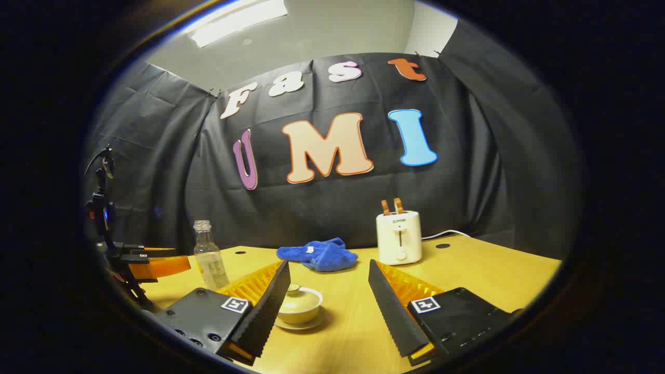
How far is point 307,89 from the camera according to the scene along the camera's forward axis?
78.8 centimetres

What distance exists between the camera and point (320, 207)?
74.0 cm

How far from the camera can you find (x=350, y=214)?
71.7cm

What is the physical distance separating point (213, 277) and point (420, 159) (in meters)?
0.826

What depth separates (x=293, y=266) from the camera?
52.6 centimetres

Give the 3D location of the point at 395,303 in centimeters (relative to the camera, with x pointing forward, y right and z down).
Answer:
(7.2, 3.7, 7.6)

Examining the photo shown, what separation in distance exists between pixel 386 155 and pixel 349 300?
2.061 ft

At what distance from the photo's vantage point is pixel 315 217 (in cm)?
74.6

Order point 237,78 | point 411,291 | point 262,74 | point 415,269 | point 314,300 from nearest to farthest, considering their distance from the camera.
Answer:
point 411,291 → point 314,300 → point 415,269 → point 262,74 → point 237,78

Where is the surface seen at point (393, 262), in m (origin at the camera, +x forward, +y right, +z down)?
(0.426, 0.177, 0.237)

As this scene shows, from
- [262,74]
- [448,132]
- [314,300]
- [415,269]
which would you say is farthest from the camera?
[262,74]

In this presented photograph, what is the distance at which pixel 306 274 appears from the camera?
0.447m

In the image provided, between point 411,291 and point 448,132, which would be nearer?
point 411,291

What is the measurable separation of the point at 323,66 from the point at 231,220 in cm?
124.8

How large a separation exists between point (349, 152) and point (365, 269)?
534 millimetres

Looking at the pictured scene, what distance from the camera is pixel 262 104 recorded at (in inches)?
33.06

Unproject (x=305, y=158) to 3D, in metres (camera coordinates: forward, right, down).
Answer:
(0.750, -0.129, -0.168)

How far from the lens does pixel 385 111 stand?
697 mm

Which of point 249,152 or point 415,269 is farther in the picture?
point 249,152

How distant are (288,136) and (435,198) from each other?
75.5 centimetres

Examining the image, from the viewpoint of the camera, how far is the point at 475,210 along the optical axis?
1.773ft

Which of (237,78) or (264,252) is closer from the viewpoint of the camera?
(264,252)

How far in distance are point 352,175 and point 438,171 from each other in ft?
1.268
